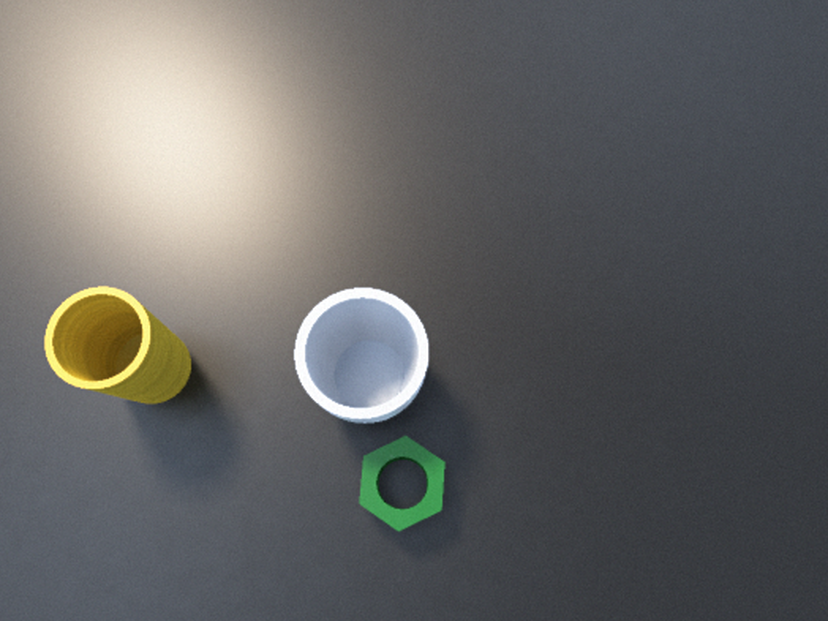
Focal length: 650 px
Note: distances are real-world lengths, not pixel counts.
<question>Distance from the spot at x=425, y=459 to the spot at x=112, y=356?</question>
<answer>approximately 14cm</answer>
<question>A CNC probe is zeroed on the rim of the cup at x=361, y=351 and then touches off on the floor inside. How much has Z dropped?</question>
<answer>approximately 4cm</answer>
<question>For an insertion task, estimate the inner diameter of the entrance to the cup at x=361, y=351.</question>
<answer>approximately 4cm</answer>
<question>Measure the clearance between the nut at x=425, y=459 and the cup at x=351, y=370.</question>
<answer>approximately 1cm</answer>
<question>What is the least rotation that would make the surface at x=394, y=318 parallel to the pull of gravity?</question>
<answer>approximately 4°</answer>
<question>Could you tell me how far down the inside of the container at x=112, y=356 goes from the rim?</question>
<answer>approximately 5cm</answer>
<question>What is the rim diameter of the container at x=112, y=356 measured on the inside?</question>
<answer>approximately 3cm</answer>
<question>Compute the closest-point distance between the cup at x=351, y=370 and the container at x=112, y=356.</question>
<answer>approximately 5cm</answer>
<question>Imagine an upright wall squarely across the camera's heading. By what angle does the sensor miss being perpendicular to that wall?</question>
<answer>approximately 17°</answer>
